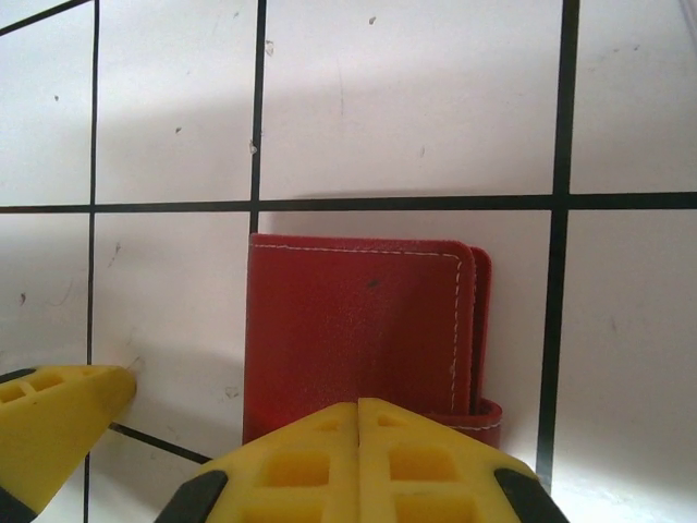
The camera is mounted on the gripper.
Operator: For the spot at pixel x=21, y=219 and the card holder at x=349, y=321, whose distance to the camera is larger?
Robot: the spot at pixel x=21, y=219
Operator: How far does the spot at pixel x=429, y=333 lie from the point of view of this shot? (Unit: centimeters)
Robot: around 9.9 centimeters
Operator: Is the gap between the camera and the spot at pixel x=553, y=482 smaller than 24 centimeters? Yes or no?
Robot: yes
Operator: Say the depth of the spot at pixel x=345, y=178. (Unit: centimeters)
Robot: around 13.8 centimeters
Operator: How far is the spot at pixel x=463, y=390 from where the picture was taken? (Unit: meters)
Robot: around 0.098 meters
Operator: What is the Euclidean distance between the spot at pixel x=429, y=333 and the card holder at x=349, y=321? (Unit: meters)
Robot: around 0.021 meters
